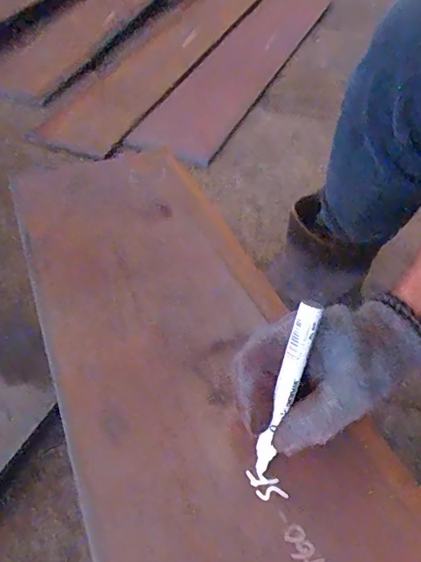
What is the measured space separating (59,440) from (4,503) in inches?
3.65

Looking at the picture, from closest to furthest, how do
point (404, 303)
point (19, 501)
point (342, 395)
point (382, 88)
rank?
point (342, 395) → point (404, 303) → point (382, 88) → point (19, 501)

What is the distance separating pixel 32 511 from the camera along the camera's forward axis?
53.8 cm

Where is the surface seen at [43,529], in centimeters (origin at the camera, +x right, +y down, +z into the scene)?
(-20.6, 30.7, 53.6)

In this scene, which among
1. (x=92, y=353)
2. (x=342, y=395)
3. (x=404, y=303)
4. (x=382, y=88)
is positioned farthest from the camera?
(x=382, y=88)

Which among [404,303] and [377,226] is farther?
[377,226]

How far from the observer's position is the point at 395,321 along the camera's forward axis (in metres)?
0.31

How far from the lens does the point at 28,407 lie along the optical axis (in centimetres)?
63.4

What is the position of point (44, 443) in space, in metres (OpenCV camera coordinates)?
(-0.211, 0.208, 0.559)

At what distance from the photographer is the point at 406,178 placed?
508 millimetres

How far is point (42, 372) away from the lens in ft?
2.21

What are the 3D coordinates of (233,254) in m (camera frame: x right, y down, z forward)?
(0.046, -0.052, 0.881)

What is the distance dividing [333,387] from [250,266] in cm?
59.8

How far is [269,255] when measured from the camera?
876 mm

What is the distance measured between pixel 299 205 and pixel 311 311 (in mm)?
373

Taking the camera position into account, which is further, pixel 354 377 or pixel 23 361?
pixel 23 361

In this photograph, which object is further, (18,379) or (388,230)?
(18,379)

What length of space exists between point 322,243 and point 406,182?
6.07 inches

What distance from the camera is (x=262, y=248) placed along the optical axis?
34.88 inches

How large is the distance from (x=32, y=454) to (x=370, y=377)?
17.67 inches

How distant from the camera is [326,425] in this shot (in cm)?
28.0

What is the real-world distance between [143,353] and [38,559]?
1.063ft

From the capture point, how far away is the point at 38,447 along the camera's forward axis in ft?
1.83
